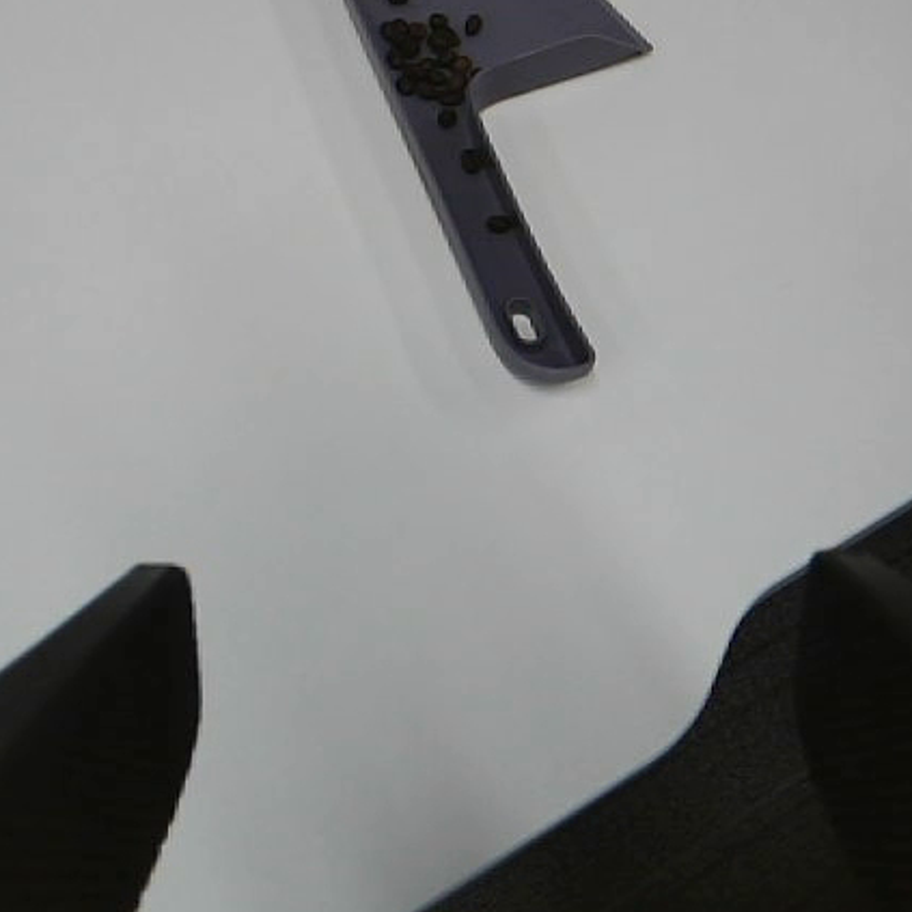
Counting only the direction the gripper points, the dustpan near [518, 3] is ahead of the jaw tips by 37.4cm.
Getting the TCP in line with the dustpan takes 1.7cm right and 5.1cm up.
